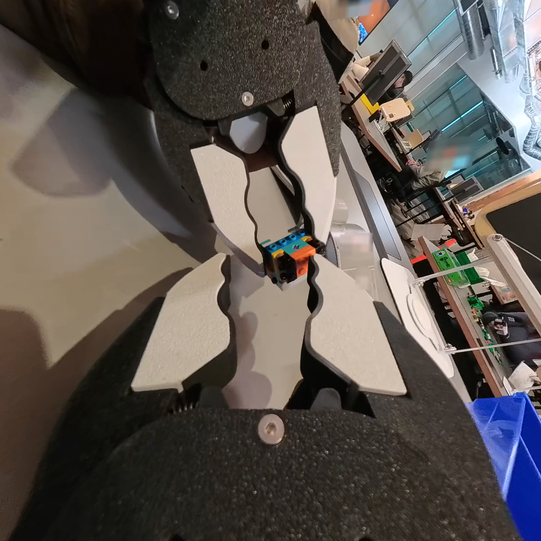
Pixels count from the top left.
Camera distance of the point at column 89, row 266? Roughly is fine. 13 centimeters
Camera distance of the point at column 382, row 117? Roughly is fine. 271 centimeters
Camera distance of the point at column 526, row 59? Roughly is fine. 421 centimeters
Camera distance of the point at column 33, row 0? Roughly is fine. 15 centimeters
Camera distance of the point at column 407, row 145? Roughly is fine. 430 centimeters
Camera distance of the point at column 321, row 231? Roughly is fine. 15 centimeters
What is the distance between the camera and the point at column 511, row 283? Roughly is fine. 38 centimeters
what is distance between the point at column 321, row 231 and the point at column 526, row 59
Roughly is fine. 734 centimeters
